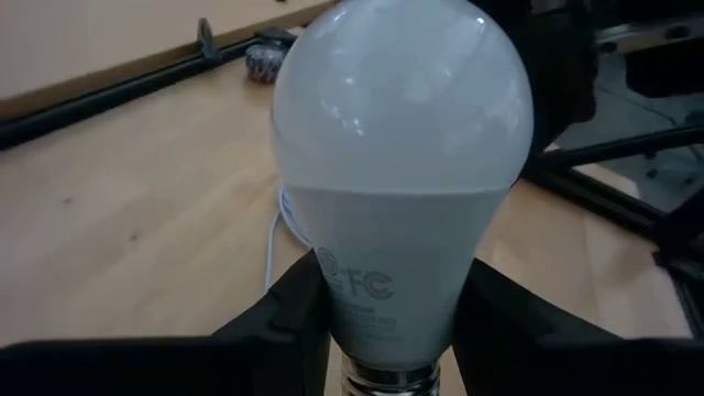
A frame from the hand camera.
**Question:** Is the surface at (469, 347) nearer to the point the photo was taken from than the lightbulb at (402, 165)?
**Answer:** no

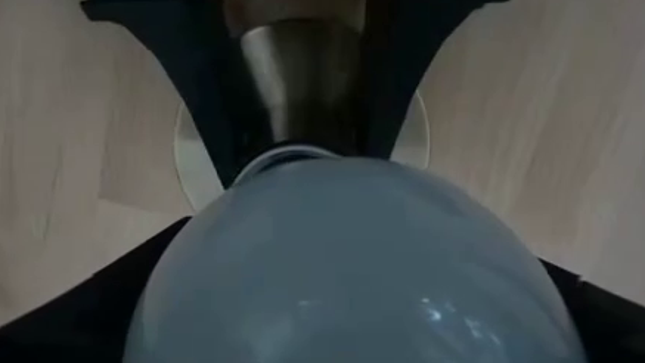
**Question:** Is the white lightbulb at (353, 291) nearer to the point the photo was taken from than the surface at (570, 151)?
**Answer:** yes

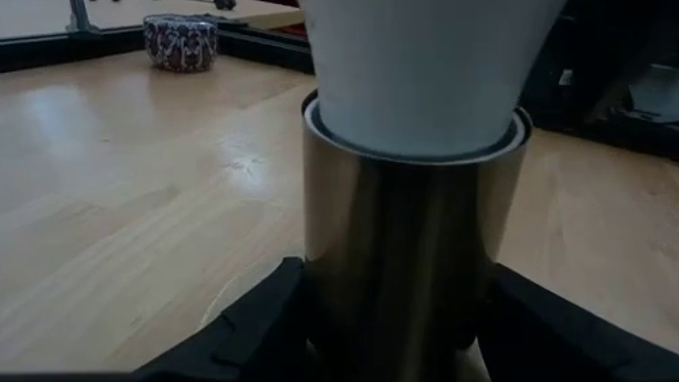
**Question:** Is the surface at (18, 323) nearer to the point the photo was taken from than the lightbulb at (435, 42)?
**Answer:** no

